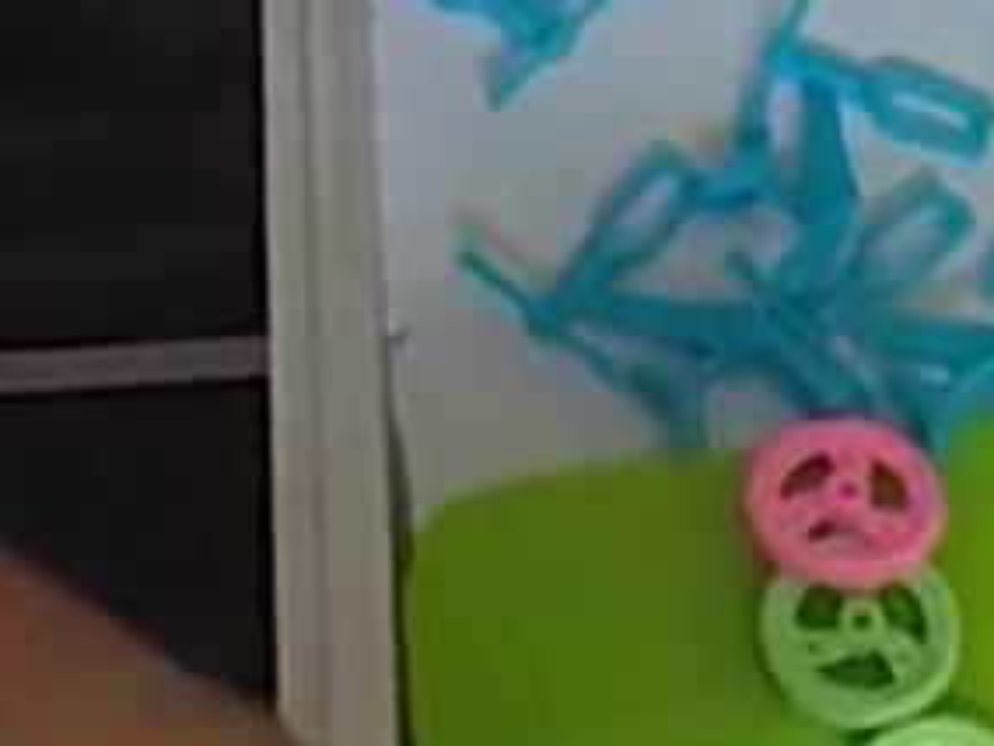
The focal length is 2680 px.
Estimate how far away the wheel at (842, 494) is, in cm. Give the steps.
Endpoints: (742, 504), (945, 505)
True span: about 3.2 cm
Span in the image = sqrt((945 - 742)^2 + (505 - 504)^2) = 203 px
Distance from the camera = focal length * true span / span in the image = 2680 * 3.2 / 203 = 42.2 cm
